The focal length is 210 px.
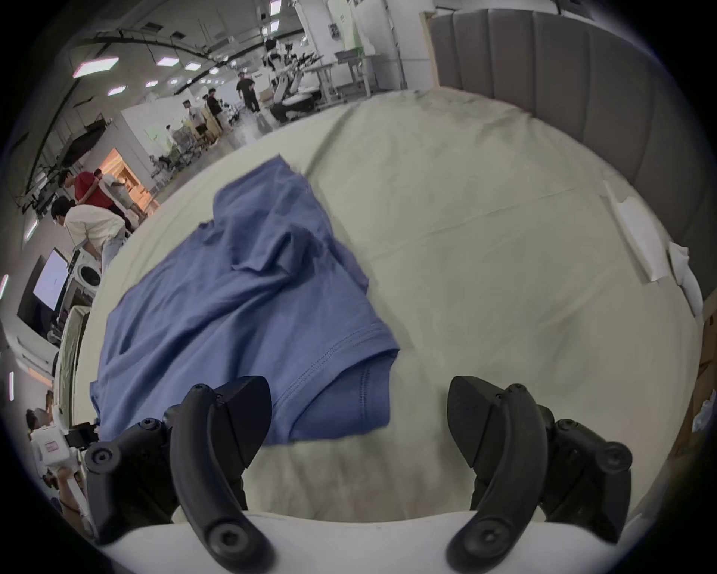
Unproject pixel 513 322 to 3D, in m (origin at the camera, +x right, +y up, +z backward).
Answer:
(0.109, -0.024, -0.123)

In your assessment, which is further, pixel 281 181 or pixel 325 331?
pixel 281 181

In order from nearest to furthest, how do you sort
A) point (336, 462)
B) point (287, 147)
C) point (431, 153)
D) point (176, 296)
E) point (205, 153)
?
point (336, 462)
point (176, 296)
point (431, 153)
point (287, 147)
point (205, 153)

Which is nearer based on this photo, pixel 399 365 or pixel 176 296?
pixel 399 365

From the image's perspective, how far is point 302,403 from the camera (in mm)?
124

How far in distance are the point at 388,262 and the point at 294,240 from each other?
0.275 ft

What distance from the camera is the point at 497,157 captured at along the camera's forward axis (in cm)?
22.8

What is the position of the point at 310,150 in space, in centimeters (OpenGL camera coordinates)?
(-9.5, 27.2, -35.9)

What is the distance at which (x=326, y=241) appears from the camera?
0.193 meters

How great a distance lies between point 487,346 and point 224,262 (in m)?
0.257

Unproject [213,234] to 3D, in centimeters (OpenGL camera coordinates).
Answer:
(-20.3, 7.4, -24.9)

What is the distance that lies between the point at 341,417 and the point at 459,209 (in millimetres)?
208

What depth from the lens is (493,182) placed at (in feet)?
0.657

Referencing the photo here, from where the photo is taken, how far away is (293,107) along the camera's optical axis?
243.4 centimetres

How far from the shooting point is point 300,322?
0.159 metres

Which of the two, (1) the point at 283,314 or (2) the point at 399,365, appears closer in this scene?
(2) the point at 399,365

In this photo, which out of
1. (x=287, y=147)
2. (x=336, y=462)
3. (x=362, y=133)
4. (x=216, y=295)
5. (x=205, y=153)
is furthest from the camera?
(x=205, y=153)

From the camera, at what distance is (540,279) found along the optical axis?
0.131 meters

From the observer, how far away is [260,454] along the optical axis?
0.365ft

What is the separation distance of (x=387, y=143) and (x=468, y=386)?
1.187 ft

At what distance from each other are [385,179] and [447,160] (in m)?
0.097

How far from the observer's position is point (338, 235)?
0.671ft

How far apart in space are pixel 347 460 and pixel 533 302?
0.557 ft
